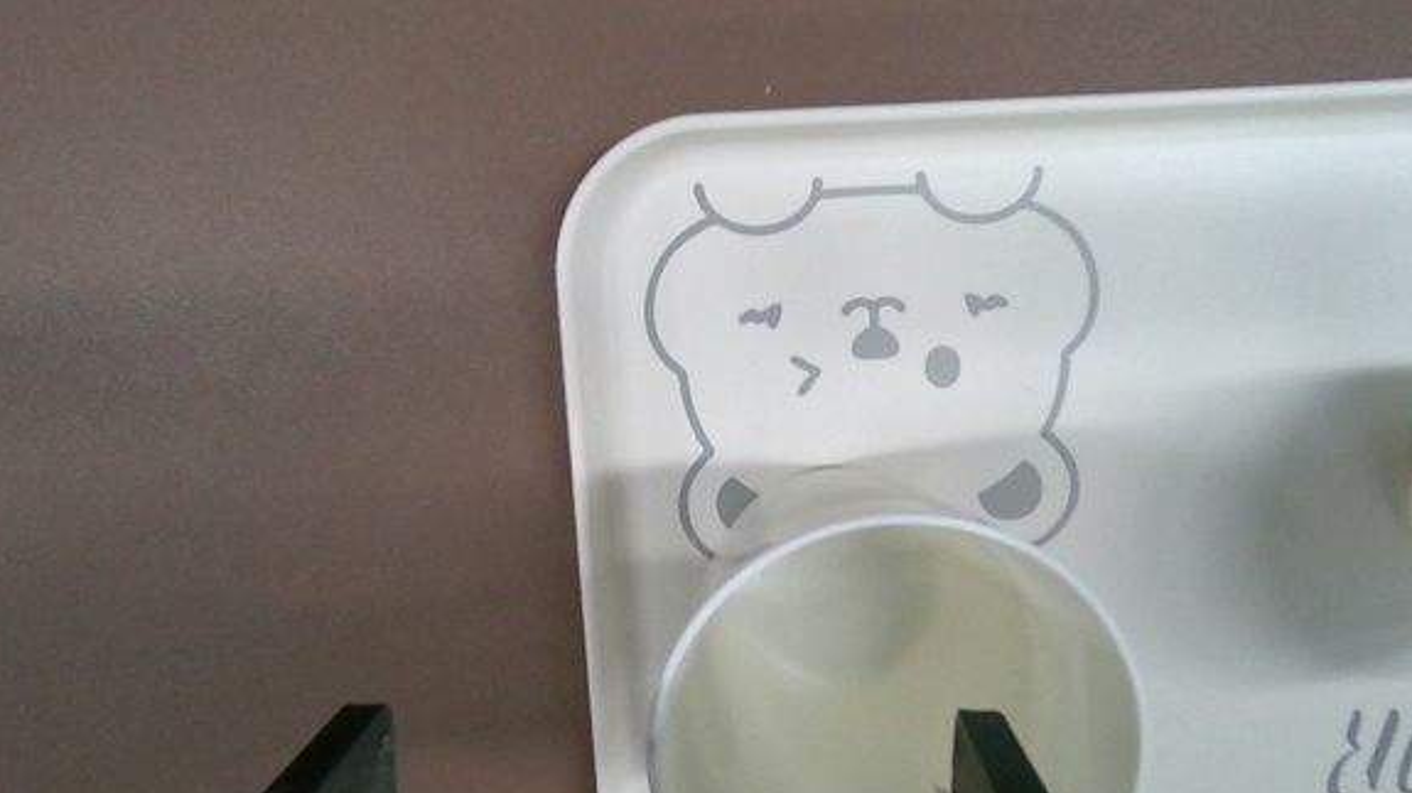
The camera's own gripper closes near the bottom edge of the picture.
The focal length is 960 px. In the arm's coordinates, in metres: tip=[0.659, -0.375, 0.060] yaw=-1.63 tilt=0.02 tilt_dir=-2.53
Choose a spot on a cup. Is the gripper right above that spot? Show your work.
Cup: pixel (868, 612)
Where the gripper would land: (672, 760)
Gap right in the image ≈ 0.044 m
Gap up in the image ≈ 0.004 m
Image right, in the arm's axes = (cos(yaw), sin(yaw)) = (cos(-1.63), sin(-1.63)) = (-0.059, -0.998)
Image up, in the arm's axes = (-sin(yaw), cos(yaw)) = (0.998, -0.059)
Move = gap right × image right + gap up × image up = 0.044 × (-0.059, -0.998) + 0.004 × (0.998, -0.059) = (0.001, -0.044) m
Target = tip + move = (0.659, -0.375) + (0.001, -0.044) = (0.660, -0.419) m
Distance to move = √(0.001² + (-0.044)²) = 0.044 m
Lined up (within 0.02 m)? 0.044 ≥ 0.02, so no
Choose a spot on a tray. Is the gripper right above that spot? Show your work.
Tray: pixel (1162, 335)
Where the gripper would land: (672, 760)
Gap right in the image ≈ 0.113 m
Gap up in the image ≈ 0.069 m
Image right, in the arm's axes = (cos(yaw), sin(yaw)) = (cos(-1.63), sin(-1.63)) = (-0.059, -0.998)
Image up, in the arm's axes = (-sin(yaw), cos(yaw)) = (0.998, -0.059)
Move = gap right × image right + gap up × image up = 0.113 × (-0.059, -0.998) + 0.069 × (0.998, -0.059) = (0.062, -0.117) m
Target = tip + move = (0.659, -0.375) + (0.062, -0.117) = (0.721, -0.492) m
Distance to move = √(0.062² + (-0.117)²) = 0.132 m
Lined up (within 0.02 m)? 0.132 ≥ 0.02, so no
